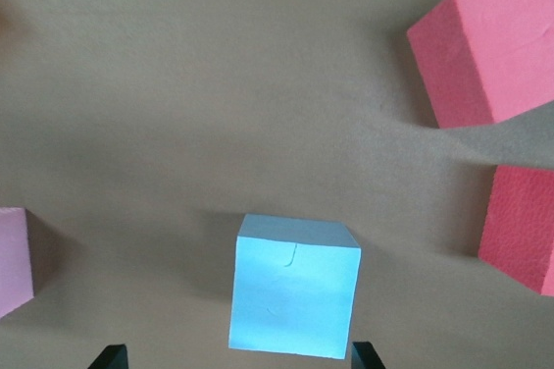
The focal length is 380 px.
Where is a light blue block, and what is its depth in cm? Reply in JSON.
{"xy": [296, 271], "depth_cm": 18.3}
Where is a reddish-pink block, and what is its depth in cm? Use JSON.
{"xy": [494, 48], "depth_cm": 16.4}
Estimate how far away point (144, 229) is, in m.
0.243
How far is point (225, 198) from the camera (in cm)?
23.8
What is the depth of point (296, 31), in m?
0.218
